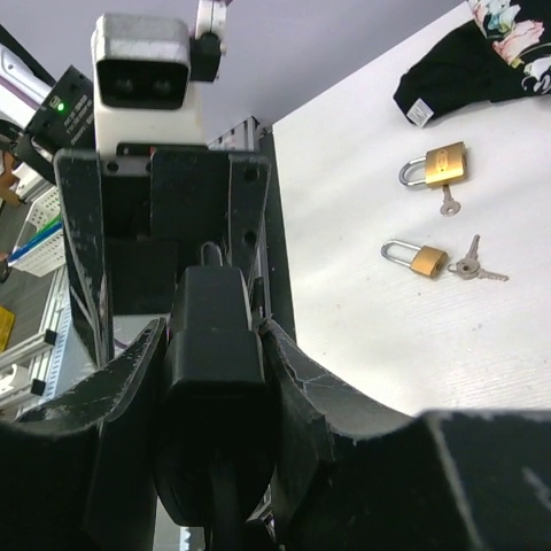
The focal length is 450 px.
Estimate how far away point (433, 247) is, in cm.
47.4
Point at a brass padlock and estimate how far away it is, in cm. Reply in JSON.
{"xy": [445, 167], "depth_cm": 49.0}
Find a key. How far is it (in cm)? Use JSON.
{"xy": [451, 207], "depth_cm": 48.1}
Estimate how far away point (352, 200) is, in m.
0.576
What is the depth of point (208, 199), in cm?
24.0
